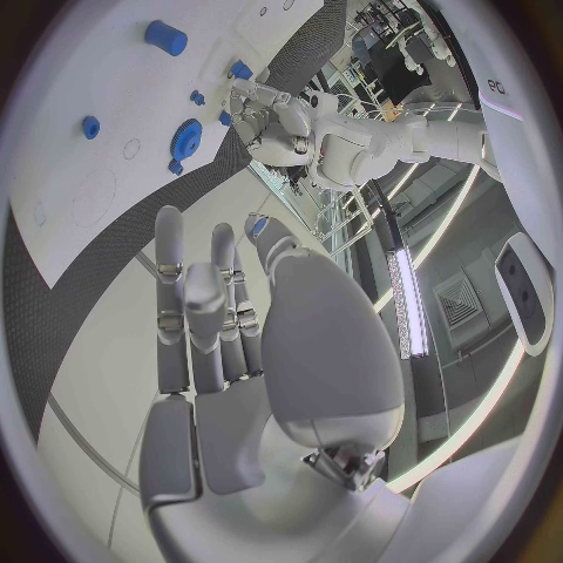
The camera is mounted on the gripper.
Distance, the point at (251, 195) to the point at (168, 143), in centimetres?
120.5

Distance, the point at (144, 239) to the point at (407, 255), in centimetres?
90.0

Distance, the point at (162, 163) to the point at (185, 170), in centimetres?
9.9

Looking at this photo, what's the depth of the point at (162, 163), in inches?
7.5

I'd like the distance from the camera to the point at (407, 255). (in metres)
0.536

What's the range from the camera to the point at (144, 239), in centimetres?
29.1

